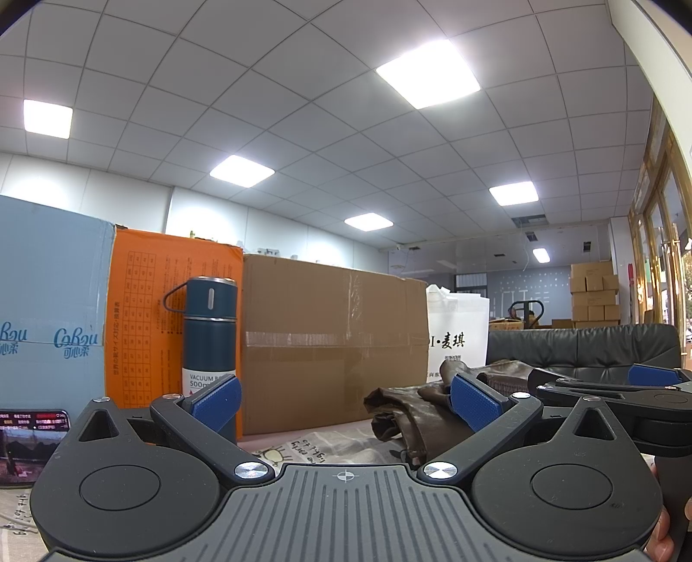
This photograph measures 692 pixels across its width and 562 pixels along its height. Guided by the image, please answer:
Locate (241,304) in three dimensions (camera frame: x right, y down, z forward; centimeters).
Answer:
(-15.3, 0.9, 44.0)

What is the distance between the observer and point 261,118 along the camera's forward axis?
2346mm

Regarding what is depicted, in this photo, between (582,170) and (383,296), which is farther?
(582,170)

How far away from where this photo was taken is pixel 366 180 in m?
3.52

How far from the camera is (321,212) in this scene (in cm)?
453.0

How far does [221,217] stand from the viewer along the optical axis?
12.987ft

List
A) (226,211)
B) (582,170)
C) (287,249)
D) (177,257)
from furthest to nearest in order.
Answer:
(287,249) → (226,211) → (582,170) → (177,257)

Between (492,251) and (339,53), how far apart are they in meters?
4.25

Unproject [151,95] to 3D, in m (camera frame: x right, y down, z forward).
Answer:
(-1.554, -1.590, 1.798)

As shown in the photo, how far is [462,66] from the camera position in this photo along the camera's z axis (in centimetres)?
159.7

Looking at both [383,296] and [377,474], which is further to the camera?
[383,296]

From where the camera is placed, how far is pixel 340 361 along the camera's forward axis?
0.54 meters

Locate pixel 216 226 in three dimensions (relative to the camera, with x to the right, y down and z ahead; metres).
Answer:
(-1.737, -0.930, 3.904)

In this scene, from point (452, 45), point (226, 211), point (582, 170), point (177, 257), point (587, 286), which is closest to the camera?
point (177, 257)

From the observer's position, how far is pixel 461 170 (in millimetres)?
3068

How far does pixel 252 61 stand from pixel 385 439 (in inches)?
90.07

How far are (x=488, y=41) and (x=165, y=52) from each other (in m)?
2.05

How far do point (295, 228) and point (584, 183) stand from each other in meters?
4.05

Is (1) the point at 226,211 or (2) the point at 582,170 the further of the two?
(1) the point at 226,211

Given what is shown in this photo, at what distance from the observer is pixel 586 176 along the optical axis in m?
2.60

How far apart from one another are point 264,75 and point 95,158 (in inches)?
89.32

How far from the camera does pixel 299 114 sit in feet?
7.62

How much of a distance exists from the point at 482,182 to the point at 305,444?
3.64 m
